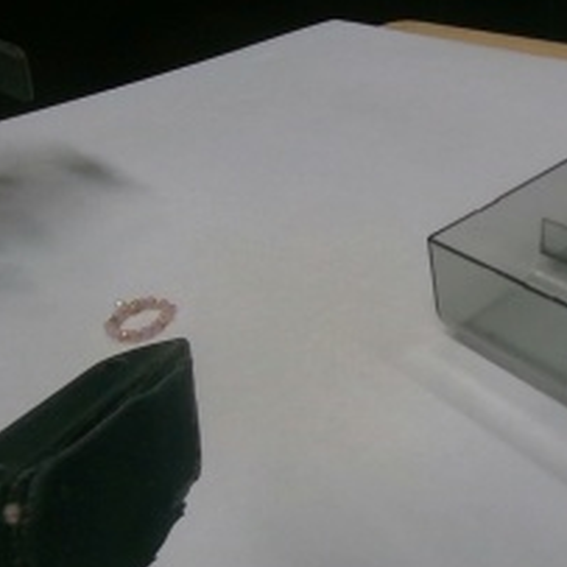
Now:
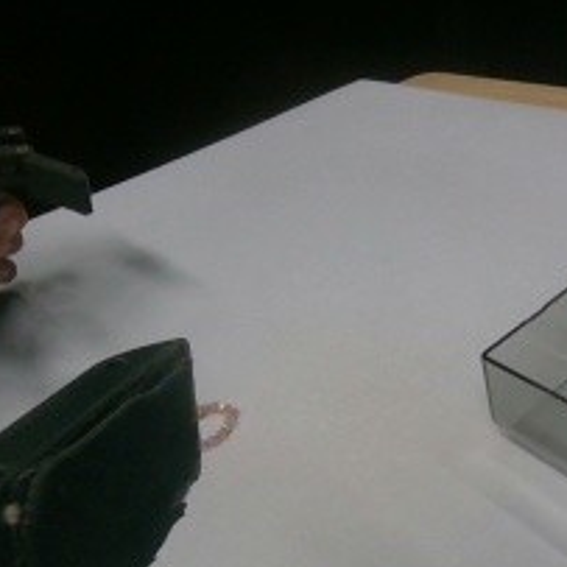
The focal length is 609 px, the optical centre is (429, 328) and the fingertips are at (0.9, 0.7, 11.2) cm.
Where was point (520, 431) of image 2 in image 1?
[466, 328]
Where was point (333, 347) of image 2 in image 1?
[280, 252]
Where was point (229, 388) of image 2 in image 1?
[169, 286]
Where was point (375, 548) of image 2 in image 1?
[308, 434]
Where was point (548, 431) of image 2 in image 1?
[494, 330]
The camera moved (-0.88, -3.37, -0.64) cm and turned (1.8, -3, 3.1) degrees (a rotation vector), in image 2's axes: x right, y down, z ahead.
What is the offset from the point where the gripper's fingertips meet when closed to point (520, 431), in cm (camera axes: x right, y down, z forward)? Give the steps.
In image 1: (466, 328)
Lens distortion: small
With the camera's turn undone = (466, 328) rotated by (-1.8, 3, -3.1) degrees = (499, 344)
Shift in y = 344 - 431 = -87 px
Pixels from centre = 344 - 328 = 16 px
Depth = (focal length * move down - pixels from centre * move ahead) / shift = (609 * (-3.37) - 16 * (-0.64)) / (-87) = (-2052.33 - (-10.24)) / (-87) = -2042.09 / (-87) = 23.5 cm
Right of the camera = (x - centre x) * depth / focal length = (520 - 429) * 23.5 / 609 = 3.5 cm
Down from the camera = (y - centre y) * depth / focal length = (431 - 328) * 23.5 / 609 = 4.0 cm
From the fingertips = (right, down, depth) - fingertips = (3.5, 4.0, 23.5) - (0.9, 0.7, 11.2) = (2.6, 3.3, 12.3) cm
Would the fingertips close on that exact spot? no
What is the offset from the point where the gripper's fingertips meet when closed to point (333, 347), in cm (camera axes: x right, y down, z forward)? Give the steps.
In image 1: (280, 252)
Lens distortion: small
With the camera's turn undone = (280, 252) rotated by (-1.8, 3, -3.1) degrees = (311, 279)
Shift in y = 279 - 347 = -68 px
Pixels from centre = 279 - 328 = -49 px
Depth = (focal length * move down - pixels from centre * move ahead) / shift = (609 * (-3.37) - (-49) * (-0.64)) / (-68) = (-2052.33 - 31.36) / (-68) = -2083.69 / (-68) = 30.6 cm
Right of the camera = (x - centre x) * depth / focal length = (333 - 429) * 30.6 / 609 = -4.8 cm
Down from the camera = (y - centre y) * depth / focal length = (347 - 328) * 30.6 / 609 = 1.0 cm
From the fingertips = (right, down, depth) - fingertips = (-4.8, 1.0, 30.6) - (0.9, 0.7, 11.2) = (-5.7, 0.3, 19.4) cm
Would the fingertips close on that exact spot? no
